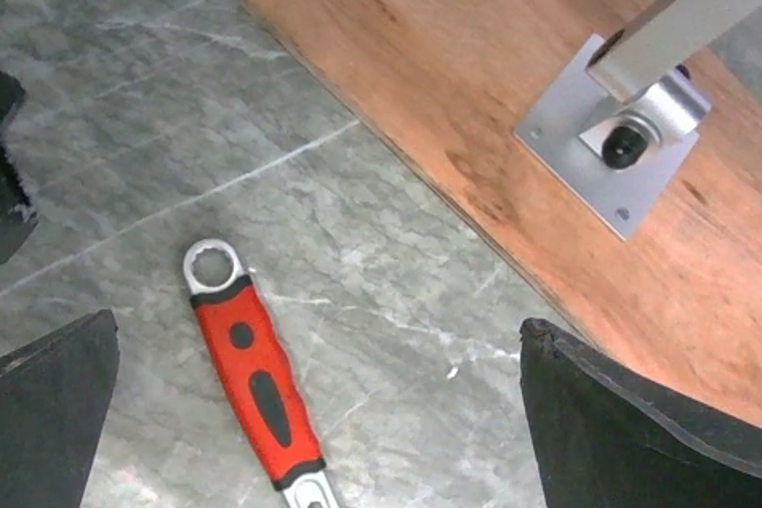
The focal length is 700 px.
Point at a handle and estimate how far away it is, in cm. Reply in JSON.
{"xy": [245, 348], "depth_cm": 36.0}
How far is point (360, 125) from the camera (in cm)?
41.8
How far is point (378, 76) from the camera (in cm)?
41.5
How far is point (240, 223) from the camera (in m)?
0.39
